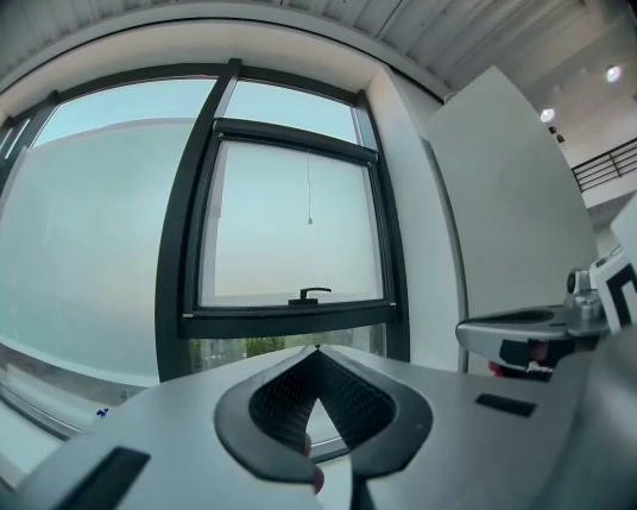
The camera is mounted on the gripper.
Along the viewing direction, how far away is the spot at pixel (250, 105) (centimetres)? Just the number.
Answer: 84.2
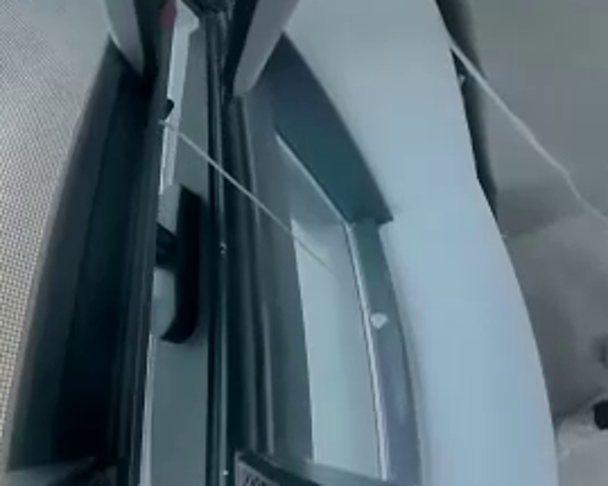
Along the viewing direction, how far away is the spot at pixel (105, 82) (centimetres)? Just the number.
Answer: 15.1
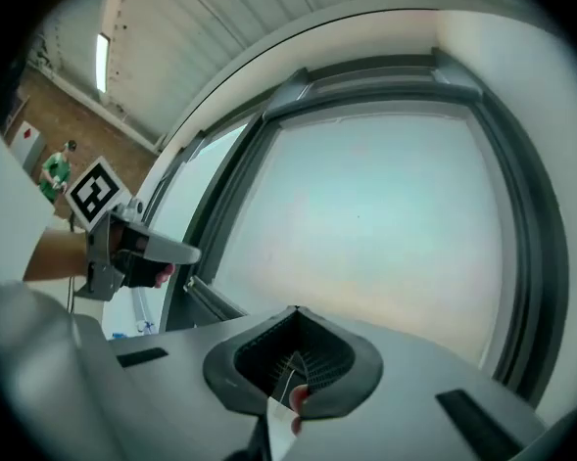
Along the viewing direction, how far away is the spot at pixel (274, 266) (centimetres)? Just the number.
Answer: 38.4
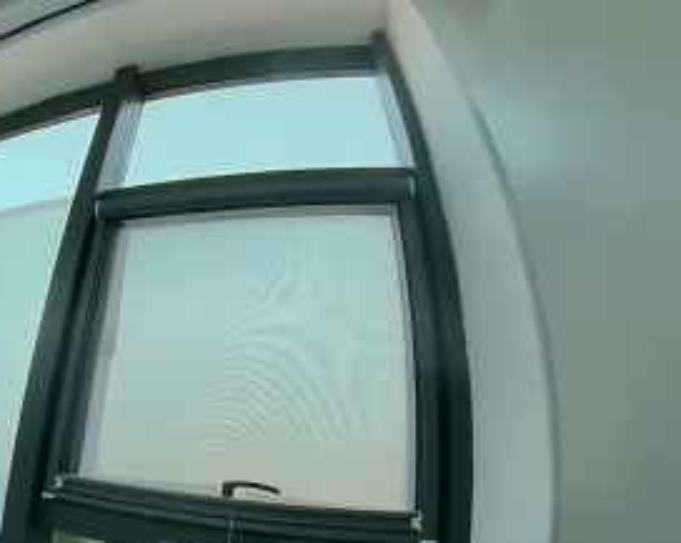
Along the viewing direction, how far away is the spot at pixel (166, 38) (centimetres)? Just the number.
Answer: 122.8
